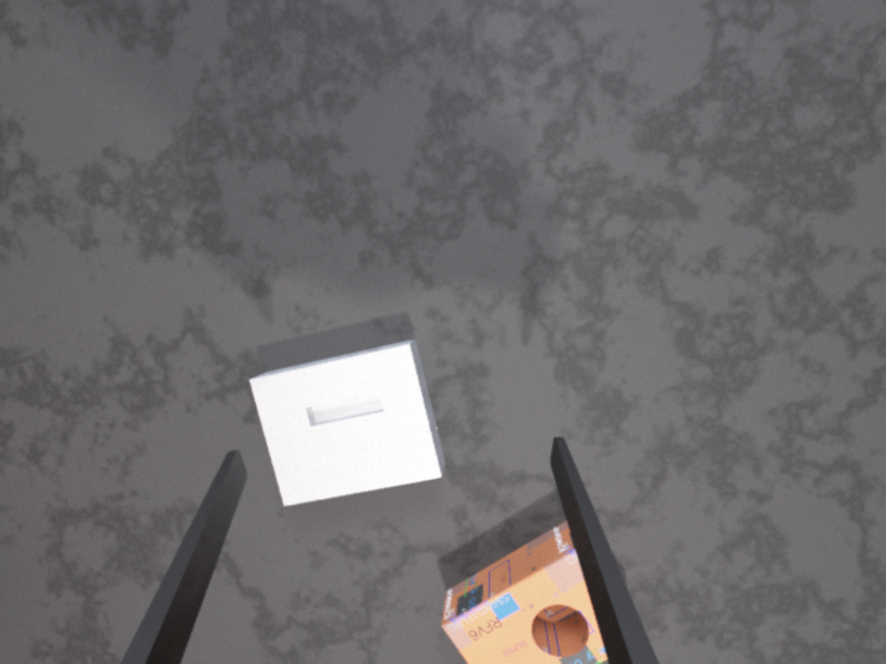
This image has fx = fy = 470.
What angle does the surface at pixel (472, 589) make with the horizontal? 90 degrees.
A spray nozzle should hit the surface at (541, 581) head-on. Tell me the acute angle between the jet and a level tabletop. 90 degrees.
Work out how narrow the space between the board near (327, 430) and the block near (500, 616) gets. 5 cm.
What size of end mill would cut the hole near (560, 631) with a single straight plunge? 2 cm.
